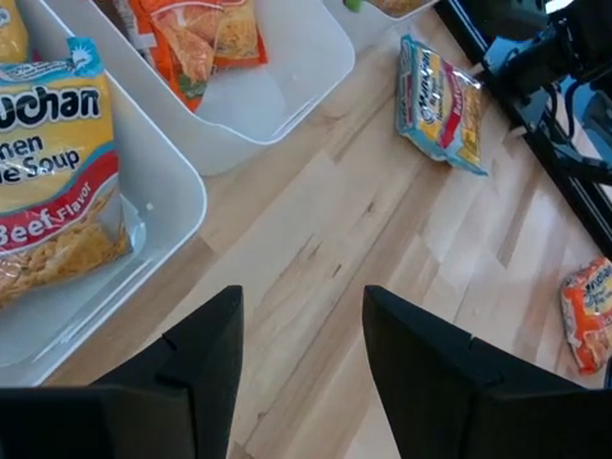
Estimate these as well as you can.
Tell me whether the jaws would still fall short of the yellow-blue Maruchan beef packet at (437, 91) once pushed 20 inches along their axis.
no
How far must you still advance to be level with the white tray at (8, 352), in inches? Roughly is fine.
3
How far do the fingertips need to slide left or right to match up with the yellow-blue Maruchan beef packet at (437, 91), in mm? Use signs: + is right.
178
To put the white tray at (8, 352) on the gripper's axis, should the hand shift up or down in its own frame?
down
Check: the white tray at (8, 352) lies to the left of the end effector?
yes
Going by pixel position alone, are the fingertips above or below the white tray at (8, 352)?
above
